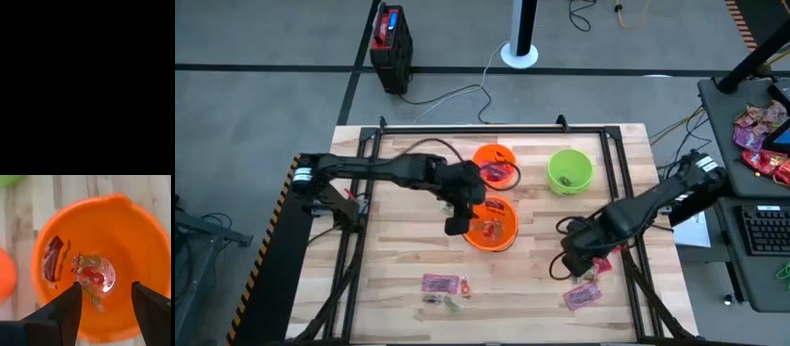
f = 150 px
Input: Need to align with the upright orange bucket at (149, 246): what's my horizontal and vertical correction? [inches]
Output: 2.6 inches to the right; 0.1 inches up
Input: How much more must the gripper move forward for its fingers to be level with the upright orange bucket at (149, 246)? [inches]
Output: 4.3 inches
